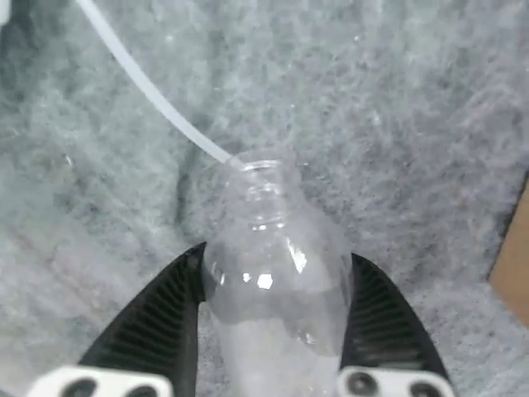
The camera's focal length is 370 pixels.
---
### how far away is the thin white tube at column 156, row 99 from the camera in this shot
101 millimetres or so.

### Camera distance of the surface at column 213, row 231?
The camera is 115 millimetres from the surface at column 213, row 231.

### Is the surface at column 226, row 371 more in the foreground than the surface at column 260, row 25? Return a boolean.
False

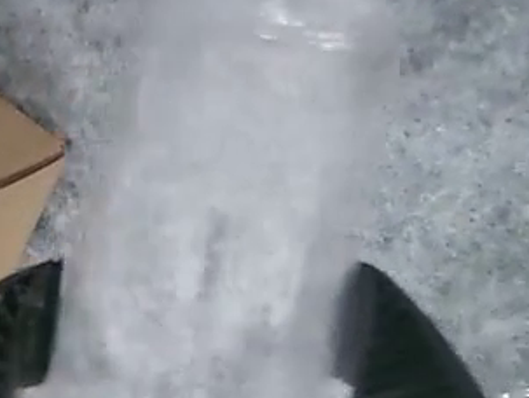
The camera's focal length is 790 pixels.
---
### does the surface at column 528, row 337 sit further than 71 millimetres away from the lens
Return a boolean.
True

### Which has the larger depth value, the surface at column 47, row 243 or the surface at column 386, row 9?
The surface at column 47, row 243 is further.

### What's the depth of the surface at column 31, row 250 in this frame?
208 millimetres from the camera.

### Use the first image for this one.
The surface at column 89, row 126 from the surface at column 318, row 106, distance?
It's about 64 millimetres.

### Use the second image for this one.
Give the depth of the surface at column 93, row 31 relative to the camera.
I'd estimate 182 millimetres.

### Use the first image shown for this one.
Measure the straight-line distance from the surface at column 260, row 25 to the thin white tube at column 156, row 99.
It's about 34 millimetres.

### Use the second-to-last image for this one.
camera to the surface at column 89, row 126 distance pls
The camera is 102 millimetres from the surface at column 89, row 126.

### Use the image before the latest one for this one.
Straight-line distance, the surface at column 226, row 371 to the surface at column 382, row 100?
116 millimetres or so.

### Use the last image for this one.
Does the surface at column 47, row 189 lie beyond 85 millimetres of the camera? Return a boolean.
True

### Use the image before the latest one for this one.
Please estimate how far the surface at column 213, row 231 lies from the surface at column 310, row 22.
It comes to 65 millimetres.

